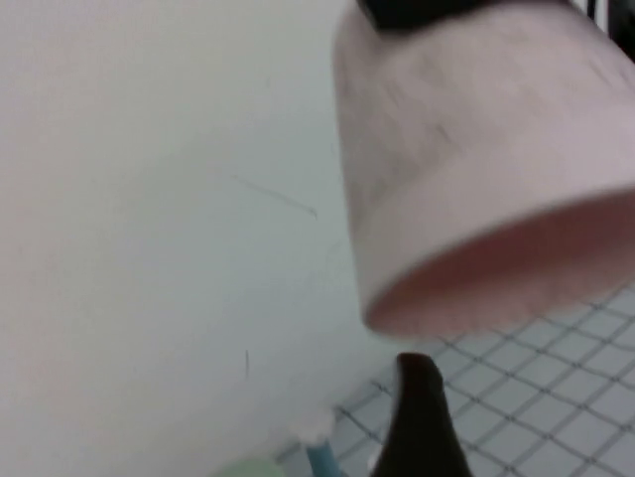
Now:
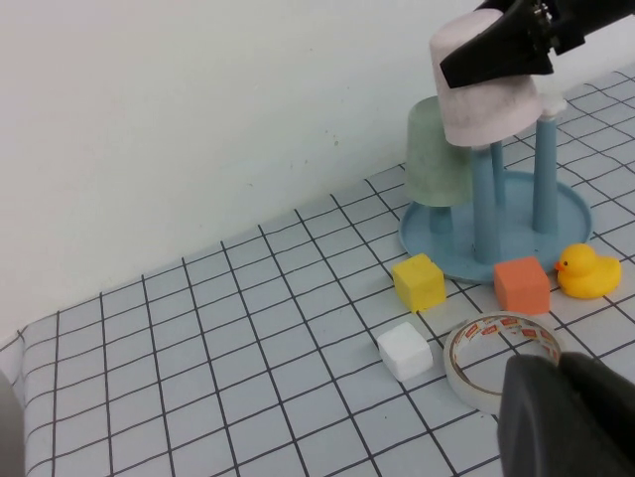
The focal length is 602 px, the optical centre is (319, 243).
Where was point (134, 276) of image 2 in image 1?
out of view
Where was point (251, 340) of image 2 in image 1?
out of view
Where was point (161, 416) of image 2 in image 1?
out of view
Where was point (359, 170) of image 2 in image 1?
out of view
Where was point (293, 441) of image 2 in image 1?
out of view
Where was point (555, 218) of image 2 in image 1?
out of view
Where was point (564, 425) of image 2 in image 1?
on the gripper
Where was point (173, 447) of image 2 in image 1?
out of view
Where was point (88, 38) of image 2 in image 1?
out of view
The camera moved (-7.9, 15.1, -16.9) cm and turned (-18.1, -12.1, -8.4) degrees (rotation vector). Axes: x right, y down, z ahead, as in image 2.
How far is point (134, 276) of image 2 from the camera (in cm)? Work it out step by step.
Match in image 1: out of view, so can't triangulate
Estimated depth ≈ 66.7 cm
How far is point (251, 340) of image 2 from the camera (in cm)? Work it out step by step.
Match in image 1: out of view, so can't triangulate
Estimated depth ≈ 55.4 cm
